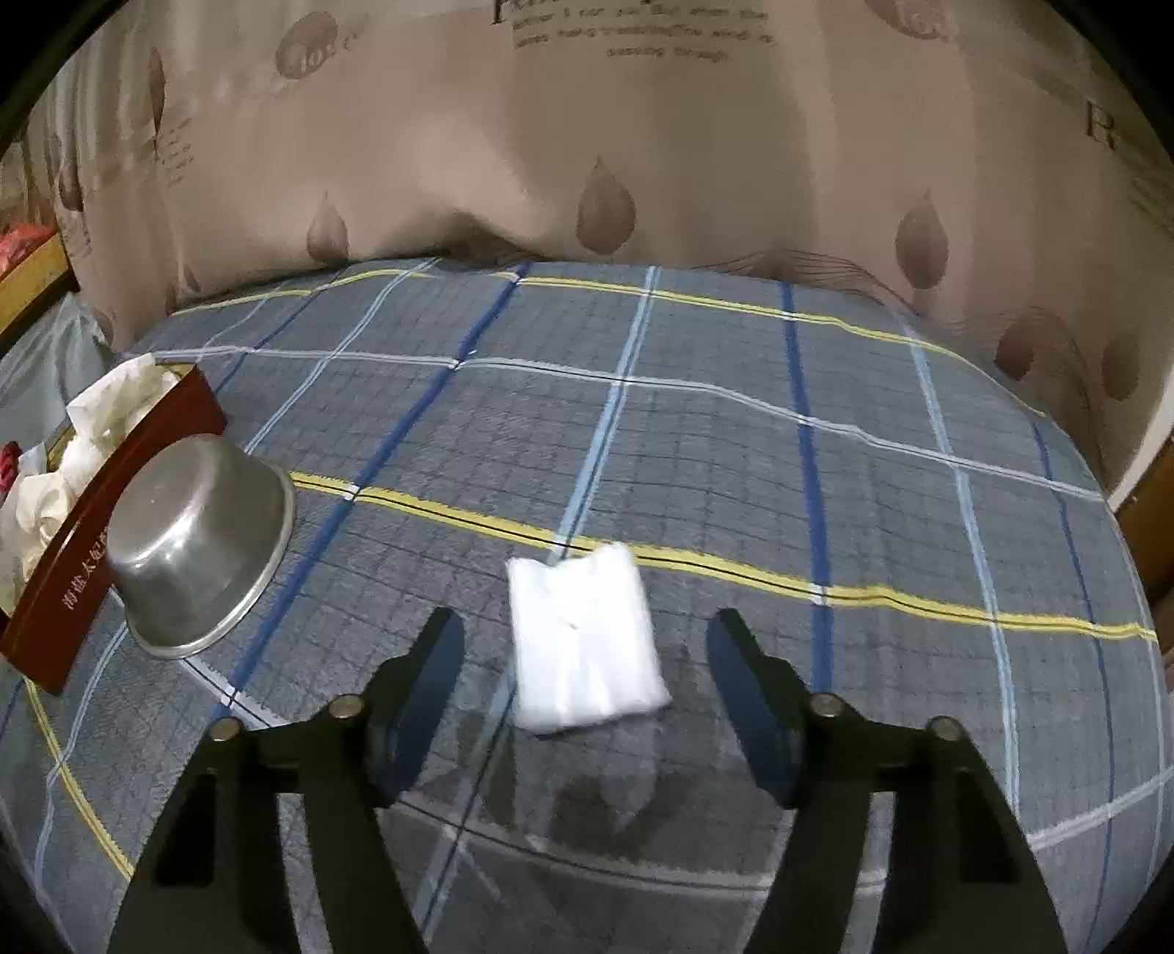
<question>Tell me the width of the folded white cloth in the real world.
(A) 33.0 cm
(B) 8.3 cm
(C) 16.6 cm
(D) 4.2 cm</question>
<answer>D</answer>
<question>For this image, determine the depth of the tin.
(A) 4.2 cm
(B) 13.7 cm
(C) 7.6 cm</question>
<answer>B</answer>
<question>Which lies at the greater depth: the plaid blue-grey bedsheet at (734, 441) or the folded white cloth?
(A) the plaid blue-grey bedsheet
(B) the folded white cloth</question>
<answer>A</answer>
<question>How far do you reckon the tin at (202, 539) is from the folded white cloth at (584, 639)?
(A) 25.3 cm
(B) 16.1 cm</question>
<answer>B</answer>
